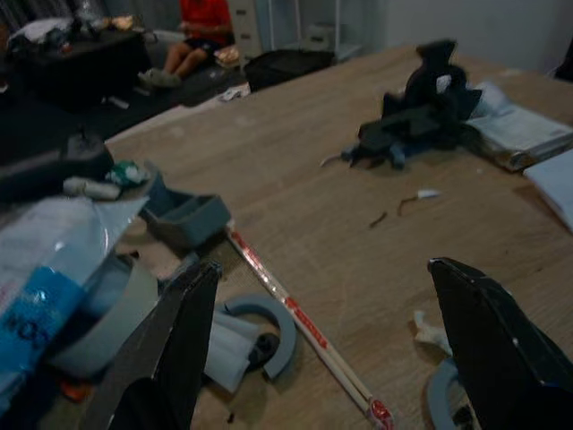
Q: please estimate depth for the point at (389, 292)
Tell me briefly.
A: The depth is 10.5 in.
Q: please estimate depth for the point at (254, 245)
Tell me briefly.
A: The depth is 12.6 in.
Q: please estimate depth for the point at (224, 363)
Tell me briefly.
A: The depth is 8.7 in.
